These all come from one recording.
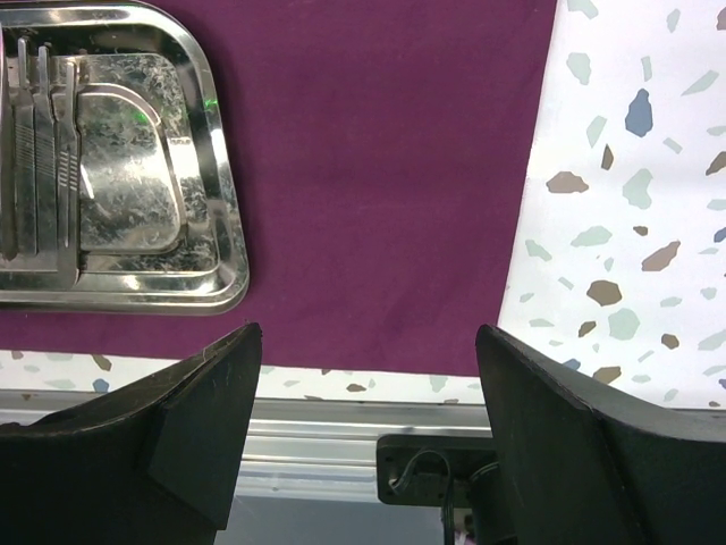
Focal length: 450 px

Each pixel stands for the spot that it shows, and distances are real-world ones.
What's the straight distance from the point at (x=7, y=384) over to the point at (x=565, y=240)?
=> Approximately 15.9 in.
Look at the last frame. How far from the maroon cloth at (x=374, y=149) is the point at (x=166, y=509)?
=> ~7.1 in
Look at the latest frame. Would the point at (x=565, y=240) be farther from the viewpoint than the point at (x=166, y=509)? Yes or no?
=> Yes.
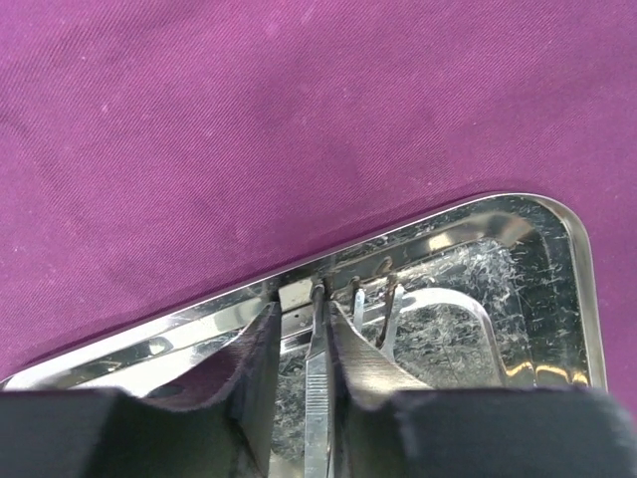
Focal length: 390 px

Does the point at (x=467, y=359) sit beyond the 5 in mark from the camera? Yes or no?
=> Yes.
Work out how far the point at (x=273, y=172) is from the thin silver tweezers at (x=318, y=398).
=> Roughly 4.0 in.
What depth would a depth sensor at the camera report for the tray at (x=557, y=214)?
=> That's 5.3 in.
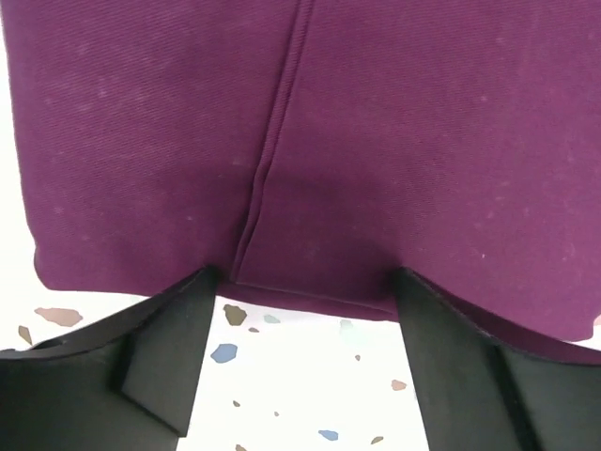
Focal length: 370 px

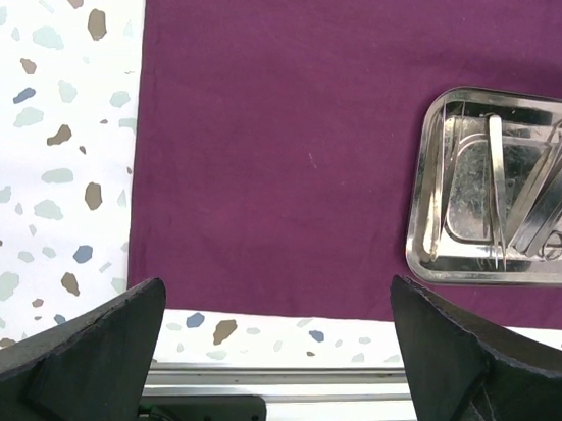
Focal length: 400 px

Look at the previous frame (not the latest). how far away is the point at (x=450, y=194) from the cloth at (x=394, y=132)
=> Approximately 1.2 in.
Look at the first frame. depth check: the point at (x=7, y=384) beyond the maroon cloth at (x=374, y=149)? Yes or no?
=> Yes.
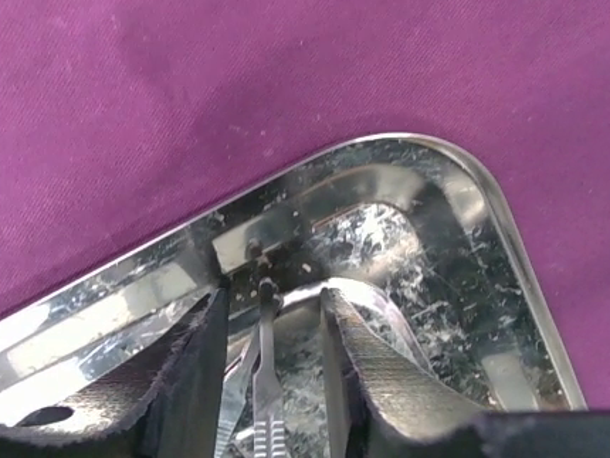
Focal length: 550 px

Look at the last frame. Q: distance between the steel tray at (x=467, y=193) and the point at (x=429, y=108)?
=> roughly 1.0 in
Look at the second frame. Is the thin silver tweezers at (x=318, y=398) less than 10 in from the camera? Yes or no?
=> Yes.
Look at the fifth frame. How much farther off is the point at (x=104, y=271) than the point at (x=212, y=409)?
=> Around 1.1 in deeper.
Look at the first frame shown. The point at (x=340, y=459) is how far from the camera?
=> Somewhere near 13.5 in.
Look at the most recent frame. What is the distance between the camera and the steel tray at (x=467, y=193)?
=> 5.6 in or so.
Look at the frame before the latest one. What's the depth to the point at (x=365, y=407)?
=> Looks like 14.2 in.
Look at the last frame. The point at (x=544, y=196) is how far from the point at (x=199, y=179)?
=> Roughly 3.6 in in a straight line.
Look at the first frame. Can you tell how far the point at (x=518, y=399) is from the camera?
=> Approximately 4.2 in.
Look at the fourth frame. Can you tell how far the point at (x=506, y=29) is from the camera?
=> Somewhere near 12.2 in.
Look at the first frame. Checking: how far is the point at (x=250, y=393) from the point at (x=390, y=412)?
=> About 7.7 in.
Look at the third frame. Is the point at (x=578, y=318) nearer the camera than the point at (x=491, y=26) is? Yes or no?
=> No.
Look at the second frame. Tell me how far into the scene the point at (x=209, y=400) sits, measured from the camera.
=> It's about 2.5 in away.
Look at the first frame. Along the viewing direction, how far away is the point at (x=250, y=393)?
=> Approximately 5.3 in.
